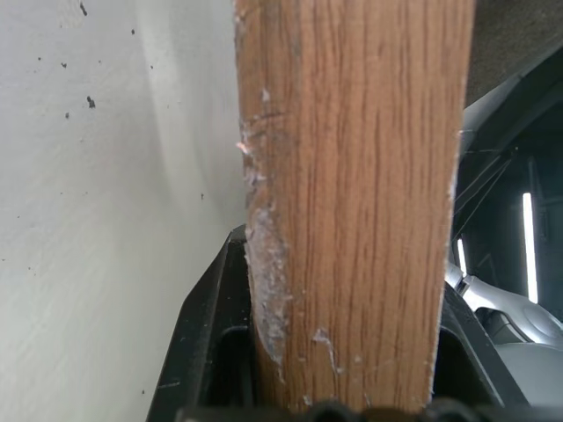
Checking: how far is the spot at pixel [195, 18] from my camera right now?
24.3 cm.
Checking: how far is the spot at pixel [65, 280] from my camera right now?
13.1 cm.
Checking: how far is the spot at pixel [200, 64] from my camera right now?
24.7 cm.
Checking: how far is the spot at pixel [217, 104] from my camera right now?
27.5 cm.
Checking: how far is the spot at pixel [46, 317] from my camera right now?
12.2 cm.
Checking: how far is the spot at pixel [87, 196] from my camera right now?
14.4 cm.
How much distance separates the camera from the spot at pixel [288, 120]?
5.7 cm.
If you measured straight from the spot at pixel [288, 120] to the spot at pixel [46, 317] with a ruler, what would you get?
11.9 cm.
